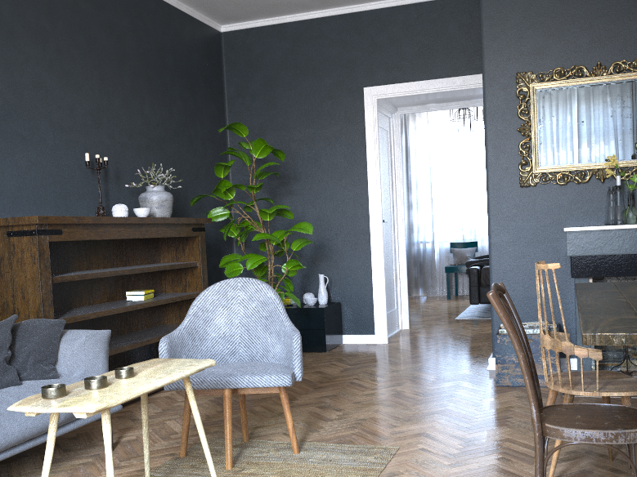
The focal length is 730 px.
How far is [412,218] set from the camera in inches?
434

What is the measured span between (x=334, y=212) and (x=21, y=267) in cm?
330

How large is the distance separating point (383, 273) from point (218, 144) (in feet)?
6.35

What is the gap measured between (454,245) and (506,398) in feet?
21.8

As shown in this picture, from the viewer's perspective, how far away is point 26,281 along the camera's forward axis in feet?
12.5

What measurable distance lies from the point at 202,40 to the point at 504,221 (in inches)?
127

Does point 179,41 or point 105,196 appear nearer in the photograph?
point 105,196

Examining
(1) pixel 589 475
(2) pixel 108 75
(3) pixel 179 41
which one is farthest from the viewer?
(3) pixel 179 41

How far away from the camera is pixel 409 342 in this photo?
6437mm

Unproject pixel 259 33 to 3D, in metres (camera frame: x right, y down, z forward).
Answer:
(-0.54, -1.89, 6.80)

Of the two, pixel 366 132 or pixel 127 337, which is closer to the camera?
pixel 127 337

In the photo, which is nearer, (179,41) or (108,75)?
(108,75)

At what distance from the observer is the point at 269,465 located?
312cm

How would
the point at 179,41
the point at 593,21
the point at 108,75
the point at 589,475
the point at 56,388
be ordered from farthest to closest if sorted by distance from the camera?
the point at 179,41 → the point at 108,75 → the point at 593,21 → the point at 589,475 → the point at 56,388

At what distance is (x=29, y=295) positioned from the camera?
3792mm

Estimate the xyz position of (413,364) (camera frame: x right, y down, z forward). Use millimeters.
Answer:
(707, 942, 5360)

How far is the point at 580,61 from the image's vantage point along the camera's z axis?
15.9ft

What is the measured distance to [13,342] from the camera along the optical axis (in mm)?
3243

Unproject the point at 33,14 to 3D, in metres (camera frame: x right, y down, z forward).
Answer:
(-1.72, -1.35, 4.48)

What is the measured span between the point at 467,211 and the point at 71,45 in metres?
7.07

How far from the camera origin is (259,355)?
3472mm

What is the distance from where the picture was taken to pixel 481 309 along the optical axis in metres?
8.68

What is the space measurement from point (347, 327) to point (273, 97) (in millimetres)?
2221
